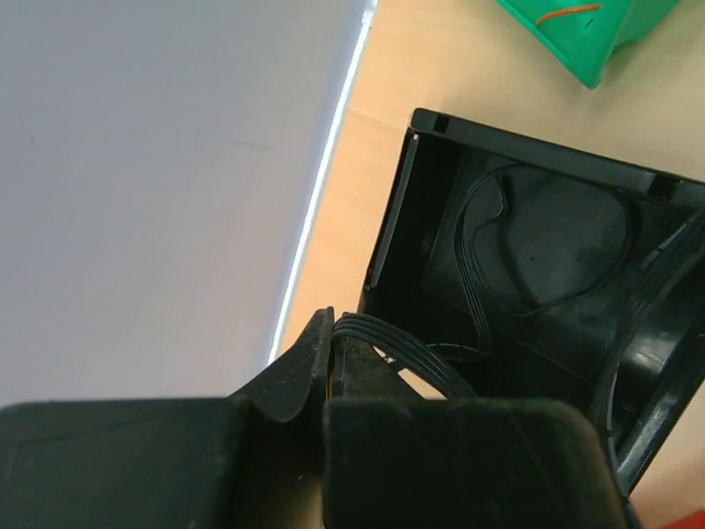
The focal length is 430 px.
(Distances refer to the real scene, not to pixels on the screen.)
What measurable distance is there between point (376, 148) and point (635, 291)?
0.192 meters

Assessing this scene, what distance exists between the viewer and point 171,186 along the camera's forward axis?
28.7 cm

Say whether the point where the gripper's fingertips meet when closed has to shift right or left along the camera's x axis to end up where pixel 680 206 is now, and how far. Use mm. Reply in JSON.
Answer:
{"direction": "right", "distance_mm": 108}

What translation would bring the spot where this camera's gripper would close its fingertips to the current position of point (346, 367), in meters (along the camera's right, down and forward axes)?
(0.004, 0.004, -0.057)

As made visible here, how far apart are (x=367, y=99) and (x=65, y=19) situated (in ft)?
0.611

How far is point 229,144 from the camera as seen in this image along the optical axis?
0.301 metres

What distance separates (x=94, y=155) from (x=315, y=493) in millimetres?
250

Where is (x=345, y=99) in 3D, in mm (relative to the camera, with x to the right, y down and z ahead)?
(-8, -133, 335)

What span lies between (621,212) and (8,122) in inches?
12.07

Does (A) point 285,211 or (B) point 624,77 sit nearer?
(B) point 624,77

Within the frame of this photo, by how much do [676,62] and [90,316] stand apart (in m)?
0.363

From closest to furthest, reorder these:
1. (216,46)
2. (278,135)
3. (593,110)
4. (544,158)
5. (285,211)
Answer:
(544,158), (593,110), (216,46), (278,135), (285,211)

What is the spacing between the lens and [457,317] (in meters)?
0.272

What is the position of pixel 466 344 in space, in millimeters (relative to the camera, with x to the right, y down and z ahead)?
(67, 44, 260)

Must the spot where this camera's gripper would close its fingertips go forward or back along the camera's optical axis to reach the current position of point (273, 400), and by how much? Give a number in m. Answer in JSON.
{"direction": "back", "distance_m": 0.076}

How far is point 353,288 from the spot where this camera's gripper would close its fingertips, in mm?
197

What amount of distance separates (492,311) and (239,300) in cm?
22.0

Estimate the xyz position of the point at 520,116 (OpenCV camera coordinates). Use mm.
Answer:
(93, -87, 242)

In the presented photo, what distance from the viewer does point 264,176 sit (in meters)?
0.334

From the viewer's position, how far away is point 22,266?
0.814 feet

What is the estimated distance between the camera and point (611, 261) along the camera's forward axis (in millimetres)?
214

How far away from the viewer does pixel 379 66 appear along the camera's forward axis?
1.011 ft

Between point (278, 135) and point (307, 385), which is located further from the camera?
point (278, 135)

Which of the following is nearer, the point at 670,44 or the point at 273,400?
the point at 273,400

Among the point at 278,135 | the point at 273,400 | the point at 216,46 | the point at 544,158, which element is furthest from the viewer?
the point at 278,135

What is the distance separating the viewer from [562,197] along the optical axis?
0.228m

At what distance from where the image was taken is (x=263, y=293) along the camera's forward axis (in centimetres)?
39.5
